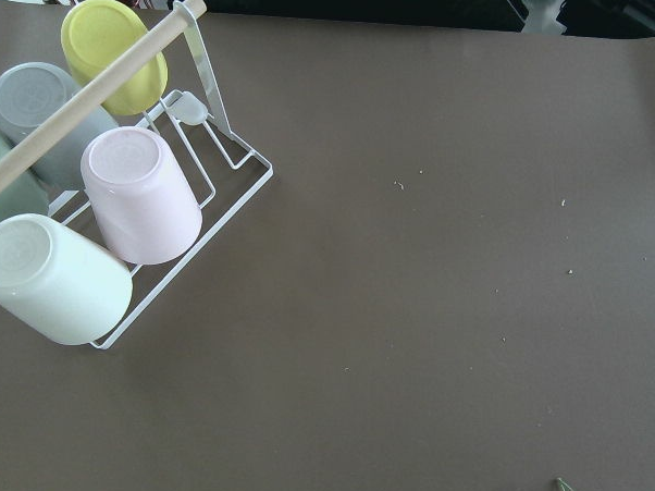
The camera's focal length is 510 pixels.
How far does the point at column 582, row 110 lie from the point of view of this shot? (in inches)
21.4 in.
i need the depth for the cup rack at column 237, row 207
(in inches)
19.3 in.
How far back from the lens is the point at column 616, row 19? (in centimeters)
58.8 cm.
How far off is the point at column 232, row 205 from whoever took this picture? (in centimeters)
49.3 cm.
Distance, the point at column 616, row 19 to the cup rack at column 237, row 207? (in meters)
0.494 m.
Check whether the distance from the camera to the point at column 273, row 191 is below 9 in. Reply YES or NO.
NO.
